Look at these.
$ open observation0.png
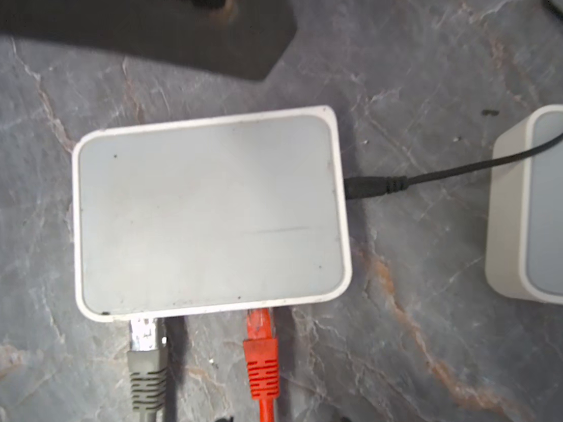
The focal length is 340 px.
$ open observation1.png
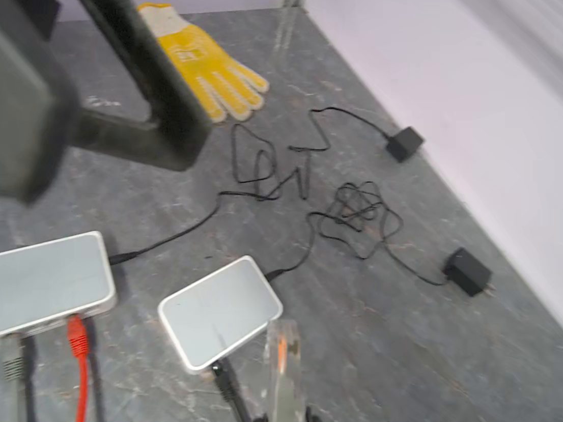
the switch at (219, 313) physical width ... 7.3 centimeters
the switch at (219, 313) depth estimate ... 32.8 centimeters
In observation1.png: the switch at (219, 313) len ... 10.7 centimeters
